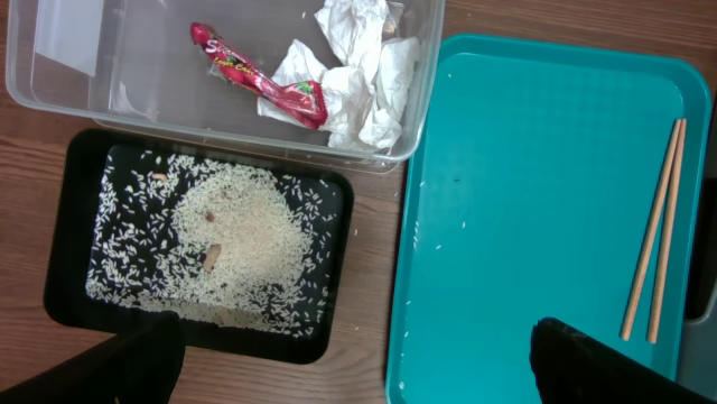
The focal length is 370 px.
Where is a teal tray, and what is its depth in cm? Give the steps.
Location: (536, 164)
Edge pixels: (404, 215), (690, 249)
Span in the image = √((690 - 404)² + (249 - 215)²) = 288 px
Real span ≈ 30.3 cm
Distance from the camera = focal length · real span / span in the image = 370 · 30.3 / 288 = 38.9 cm
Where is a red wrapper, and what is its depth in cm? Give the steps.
Location: (297, 97)
Edge pixels: (191, 34), (327, 113)
Span in the image = √((327 - 191)² + (113 - 34)²) = 157 px
Real span ≈ 13.4 cm
Distance from the camera = focal length · real span / span in the image = 370 · 13.4 / 157 = 31.6 cm
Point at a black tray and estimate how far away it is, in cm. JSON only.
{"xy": [75, 310], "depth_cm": 37.0}
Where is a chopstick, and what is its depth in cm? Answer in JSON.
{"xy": [643, 263], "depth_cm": 38.6}
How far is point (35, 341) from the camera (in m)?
0.37
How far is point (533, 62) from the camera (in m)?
0.38
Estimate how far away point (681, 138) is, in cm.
38.5
